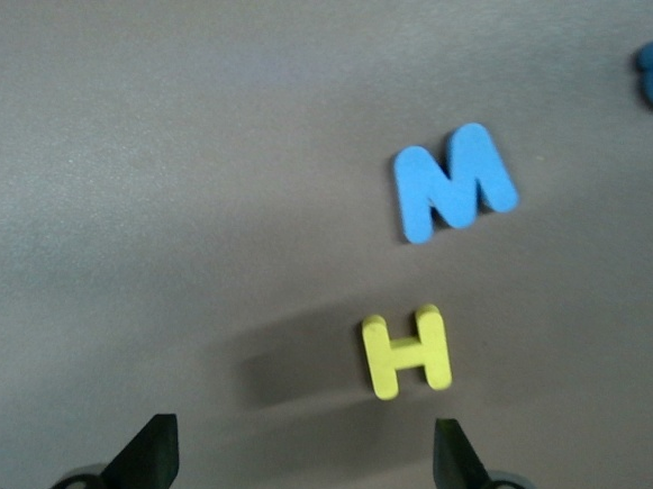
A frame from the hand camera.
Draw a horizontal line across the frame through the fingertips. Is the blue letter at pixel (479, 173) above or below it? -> above
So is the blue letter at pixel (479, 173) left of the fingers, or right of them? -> right
